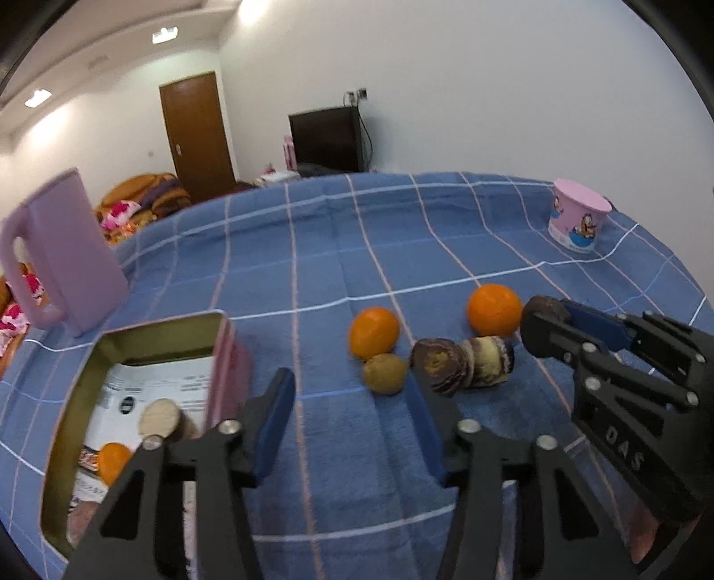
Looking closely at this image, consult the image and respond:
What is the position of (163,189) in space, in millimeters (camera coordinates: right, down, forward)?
(-2223, -1383, 2506)

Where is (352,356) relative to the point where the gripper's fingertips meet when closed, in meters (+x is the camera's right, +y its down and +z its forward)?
(0.002, 0.002, 0.066)

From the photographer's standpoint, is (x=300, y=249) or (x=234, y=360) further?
(x=300, y=249)

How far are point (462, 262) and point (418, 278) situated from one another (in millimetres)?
61

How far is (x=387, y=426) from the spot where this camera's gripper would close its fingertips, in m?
0.049

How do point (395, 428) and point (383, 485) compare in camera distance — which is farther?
point (395, 428)

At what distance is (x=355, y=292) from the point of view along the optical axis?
25.4 cm

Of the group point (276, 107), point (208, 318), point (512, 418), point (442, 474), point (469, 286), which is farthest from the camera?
point (276, 107)

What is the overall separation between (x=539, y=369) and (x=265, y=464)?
0.632 ft

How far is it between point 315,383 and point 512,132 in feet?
3.855

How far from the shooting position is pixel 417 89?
1.007m

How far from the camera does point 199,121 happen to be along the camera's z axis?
2.887 meters

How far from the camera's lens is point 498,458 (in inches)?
2.27

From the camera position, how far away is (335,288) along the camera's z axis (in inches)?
10.24

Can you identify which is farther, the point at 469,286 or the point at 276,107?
the point at 276,107

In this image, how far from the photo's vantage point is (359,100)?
4.329 ft

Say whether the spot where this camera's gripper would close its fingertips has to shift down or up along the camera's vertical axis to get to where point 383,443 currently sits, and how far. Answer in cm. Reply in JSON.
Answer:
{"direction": "down", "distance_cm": 4.5}

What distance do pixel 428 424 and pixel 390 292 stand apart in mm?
178

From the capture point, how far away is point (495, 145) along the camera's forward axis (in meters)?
0.883

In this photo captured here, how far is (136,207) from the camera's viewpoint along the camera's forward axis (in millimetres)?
2305

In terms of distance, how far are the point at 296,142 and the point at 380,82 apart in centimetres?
87.5

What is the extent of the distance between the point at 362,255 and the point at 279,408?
23.5 centimetres

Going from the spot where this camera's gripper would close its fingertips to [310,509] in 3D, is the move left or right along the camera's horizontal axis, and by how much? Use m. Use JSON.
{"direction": "left", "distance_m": 0.020}

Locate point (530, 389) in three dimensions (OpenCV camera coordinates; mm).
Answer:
(127, 59, 154)

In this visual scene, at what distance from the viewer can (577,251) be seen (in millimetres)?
288

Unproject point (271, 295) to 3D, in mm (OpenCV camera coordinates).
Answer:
(-76, -10, 262)

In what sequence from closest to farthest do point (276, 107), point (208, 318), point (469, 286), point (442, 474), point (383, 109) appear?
point (442, 474) → point (208, 318) → point (469, 286) → point (383, 109) → point (276, 107)
